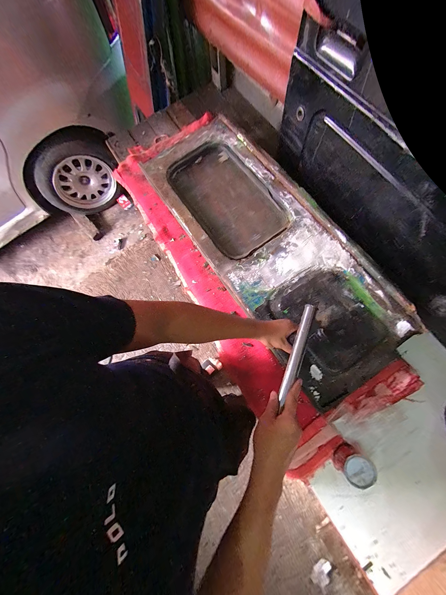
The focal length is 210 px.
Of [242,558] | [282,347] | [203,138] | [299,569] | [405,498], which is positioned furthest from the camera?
[299,569]

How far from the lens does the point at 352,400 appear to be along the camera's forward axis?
0.572m

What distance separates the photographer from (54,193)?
1.417 meters

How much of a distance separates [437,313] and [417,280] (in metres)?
0.100

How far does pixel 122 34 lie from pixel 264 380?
1.596 m

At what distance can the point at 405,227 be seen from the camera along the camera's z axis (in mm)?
511

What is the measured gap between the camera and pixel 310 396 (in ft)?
1.782

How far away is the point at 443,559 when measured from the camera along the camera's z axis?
49.5 centimetres

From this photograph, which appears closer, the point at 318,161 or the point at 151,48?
the point at 318,161

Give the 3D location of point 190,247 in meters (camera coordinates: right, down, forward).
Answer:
(-0.114, -0.177, 0.735)

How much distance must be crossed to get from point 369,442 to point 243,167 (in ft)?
3.047

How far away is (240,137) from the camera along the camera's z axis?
735 millimetres

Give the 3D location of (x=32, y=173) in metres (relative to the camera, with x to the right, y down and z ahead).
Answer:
(-1.167, -0.760, 1.272)

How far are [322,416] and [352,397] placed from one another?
0.099 metres

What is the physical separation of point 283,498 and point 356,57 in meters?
1.685

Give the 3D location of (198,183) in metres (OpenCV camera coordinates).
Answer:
(-0.089, -0.406, 0.741)

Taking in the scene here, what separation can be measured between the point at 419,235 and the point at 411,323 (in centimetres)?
23.3

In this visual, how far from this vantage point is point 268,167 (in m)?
0.707

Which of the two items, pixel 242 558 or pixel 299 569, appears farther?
pixel 299 569

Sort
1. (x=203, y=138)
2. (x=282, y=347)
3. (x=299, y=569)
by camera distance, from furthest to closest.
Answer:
(x=299, y=569) → (x=203, y=138) → (x=282, y=347)

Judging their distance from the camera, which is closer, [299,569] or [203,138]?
[203,138]

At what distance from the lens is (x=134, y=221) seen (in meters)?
1.647

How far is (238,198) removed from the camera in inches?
28.73
